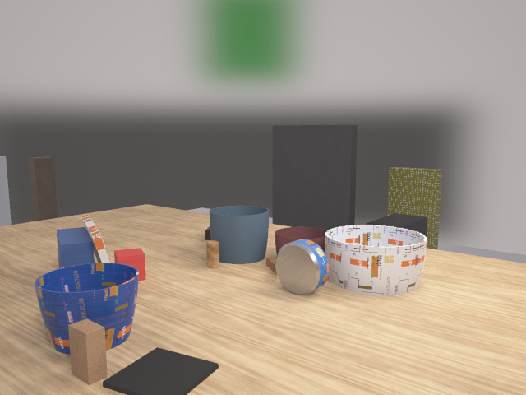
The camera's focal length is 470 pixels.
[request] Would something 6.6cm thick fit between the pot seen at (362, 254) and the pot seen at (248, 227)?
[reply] yep
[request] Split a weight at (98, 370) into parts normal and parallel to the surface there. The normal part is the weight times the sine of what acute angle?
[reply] 0 degrees
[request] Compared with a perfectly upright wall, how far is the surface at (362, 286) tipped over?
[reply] 16 degrees
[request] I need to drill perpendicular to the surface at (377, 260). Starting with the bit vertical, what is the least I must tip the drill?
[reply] 88 degrees
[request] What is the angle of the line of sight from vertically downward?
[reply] 82 degrees
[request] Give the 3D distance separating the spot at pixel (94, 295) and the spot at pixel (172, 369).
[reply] 12.2cm
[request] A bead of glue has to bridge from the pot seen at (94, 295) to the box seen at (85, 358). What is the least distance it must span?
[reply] 2.0cm
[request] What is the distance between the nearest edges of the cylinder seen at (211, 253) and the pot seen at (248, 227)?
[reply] 1.5cm
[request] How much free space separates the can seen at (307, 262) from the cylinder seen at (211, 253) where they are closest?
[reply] 15.7cm
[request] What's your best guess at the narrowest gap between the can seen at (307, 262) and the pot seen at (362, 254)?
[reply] 3.1cm
